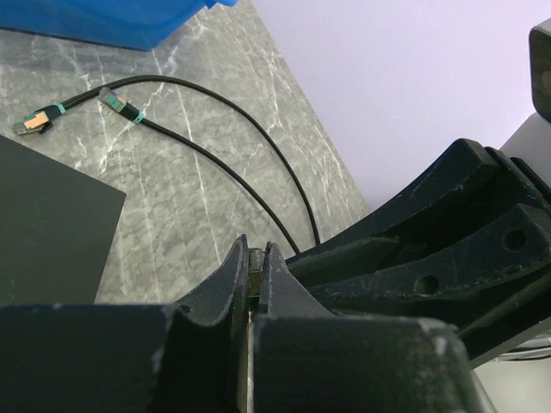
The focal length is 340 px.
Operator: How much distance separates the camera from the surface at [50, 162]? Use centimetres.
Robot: 24.2
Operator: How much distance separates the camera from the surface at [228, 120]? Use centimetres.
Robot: 48.1
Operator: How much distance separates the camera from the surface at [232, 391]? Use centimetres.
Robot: 6.9
